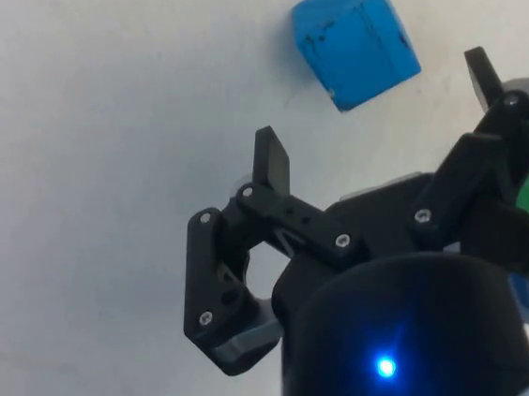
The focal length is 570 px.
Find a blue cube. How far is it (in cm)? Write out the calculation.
Position in the image: (351, 36)
Opposite edges: (308, 61), (396, 15)
Size in pixels = sqrt((396 - 308)^2 + (61 - 15)^2) = 99 px
Actual size: about 4.9 cm
Depth = focal length * actual size / size in pixels = 570 * 4.9 / 99 = 28.2 cm
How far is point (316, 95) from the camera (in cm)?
35.9
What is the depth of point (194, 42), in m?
0.339
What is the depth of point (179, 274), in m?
0.452
